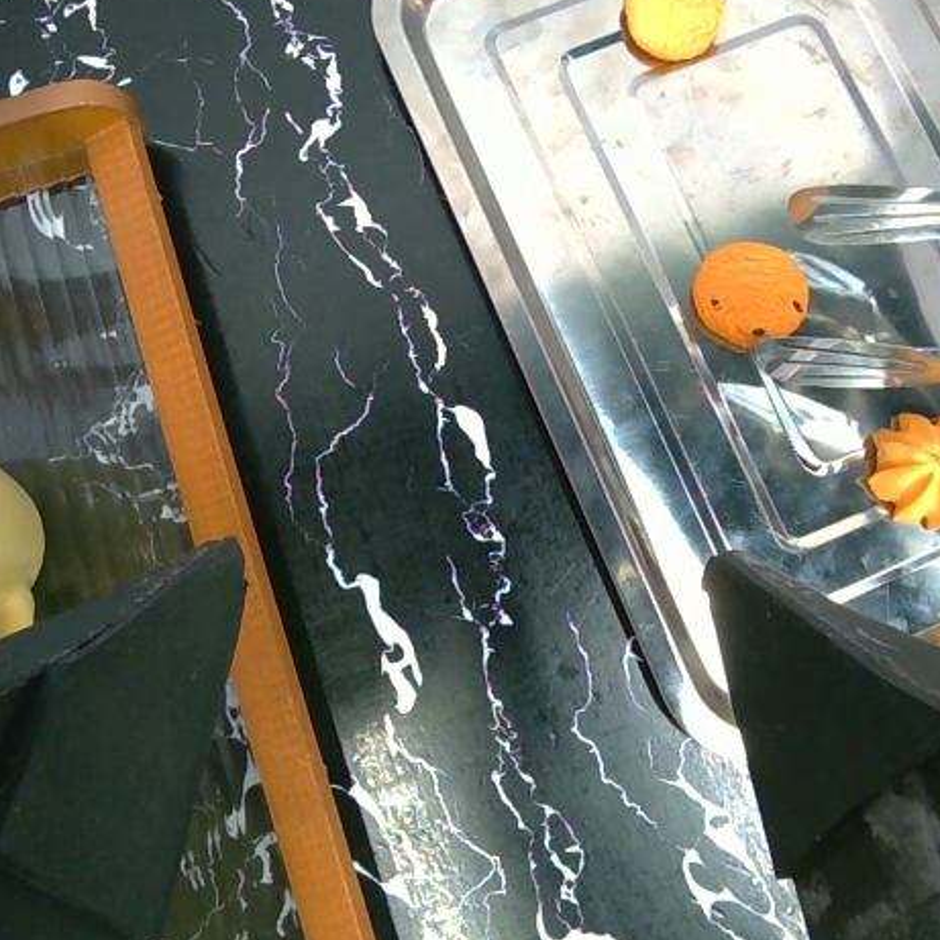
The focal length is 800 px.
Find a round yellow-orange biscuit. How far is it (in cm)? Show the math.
Pixel: (671, 5)
Edge pixels: (624, 16), (722, 16)
Size in the image = 722 - 624 = 98 px
Real size: about 4.0 cm
Distance from the camera = focal length * real size / size in the image = 800 * 4.0 / 98 = 32.7 cm
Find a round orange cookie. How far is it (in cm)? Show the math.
Pixel: (747, 290)
Edge pixels: (695, 311), (802, 275)
Size in the image = sqrt((802 - 695)^2 + (311 - 275)^2) = 113 px
Real size: about 4.3 cm
Distance from the camera = focal length * real size / size in the image = 800 * 4.3 / 113 = 30.4 cm
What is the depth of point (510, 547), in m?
0.297
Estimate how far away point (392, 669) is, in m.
0.291
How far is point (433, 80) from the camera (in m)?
0.321
